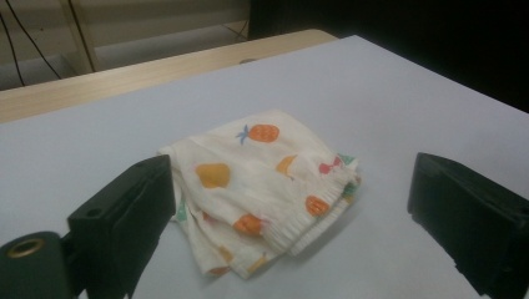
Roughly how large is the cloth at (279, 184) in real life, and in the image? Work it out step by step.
True span ≈ 14.3 cm
Endpoints: (178, 220), (346, 161)
Apparent span = √((346 - 178)² + (220 - 161)²) = 178 px
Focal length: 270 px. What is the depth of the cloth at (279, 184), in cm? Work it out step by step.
Distance from the camera = focal length · true span / apparent span = 270 · 14.3 / 178 = 21.7 cm
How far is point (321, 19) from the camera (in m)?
1.16
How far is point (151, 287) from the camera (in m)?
0.17
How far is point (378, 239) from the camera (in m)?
0.22
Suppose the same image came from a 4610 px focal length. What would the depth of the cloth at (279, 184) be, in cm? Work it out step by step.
Distance from the camera = focal length · true span / apparent span = 4610 · 14.3 / 178 = 370.4 cm
